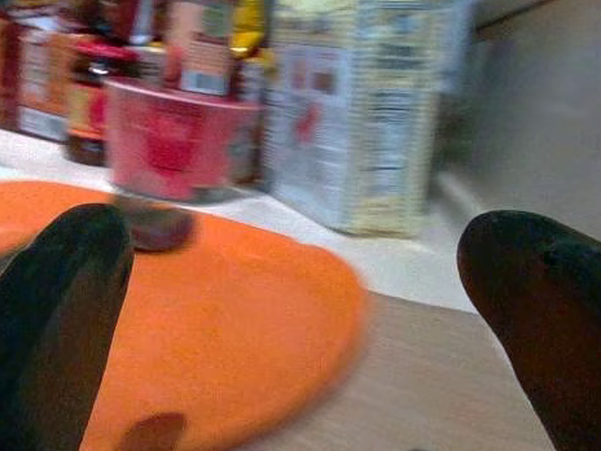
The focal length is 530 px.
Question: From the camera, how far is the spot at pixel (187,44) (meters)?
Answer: The spot at pixel (187,44) is at a depth of 0.364 m.

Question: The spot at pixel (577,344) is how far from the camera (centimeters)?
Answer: Seen from the camera, the spot at pixel (577,344) lies at a depth of 7.4 cm.

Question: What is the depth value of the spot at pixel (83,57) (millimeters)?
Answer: The z-distance from the camera to the spot at pixel (83,57) is 436 mm.

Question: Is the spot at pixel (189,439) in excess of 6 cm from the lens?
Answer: yes

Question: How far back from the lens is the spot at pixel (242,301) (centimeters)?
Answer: The distance from the camera to the spot at pixel (242,301) is 24.6 cm.

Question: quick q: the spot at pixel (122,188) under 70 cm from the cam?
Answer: yes

